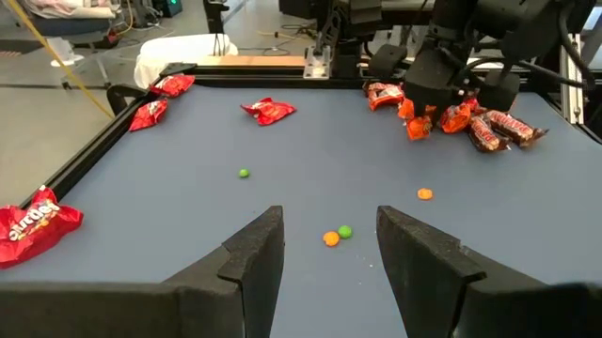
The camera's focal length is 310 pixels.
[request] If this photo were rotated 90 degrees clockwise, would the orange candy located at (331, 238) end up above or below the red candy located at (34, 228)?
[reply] Below.
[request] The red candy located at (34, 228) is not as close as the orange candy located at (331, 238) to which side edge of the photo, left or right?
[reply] Right.
